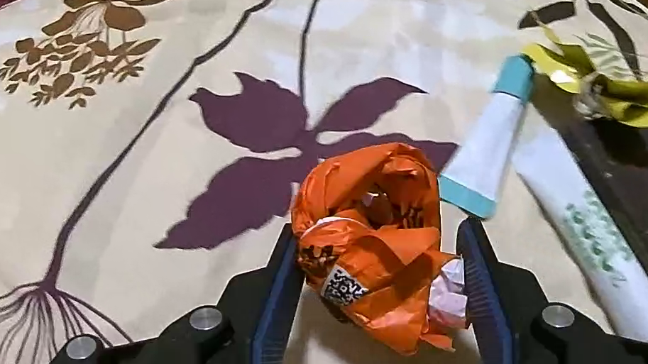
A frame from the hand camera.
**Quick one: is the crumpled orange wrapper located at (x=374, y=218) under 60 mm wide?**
Yep

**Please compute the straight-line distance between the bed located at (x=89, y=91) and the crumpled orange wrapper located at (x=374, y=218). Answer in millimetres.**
188

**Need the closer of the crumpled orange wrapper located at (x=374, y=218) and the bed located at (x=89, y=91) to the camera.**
crumpled orange wrapper

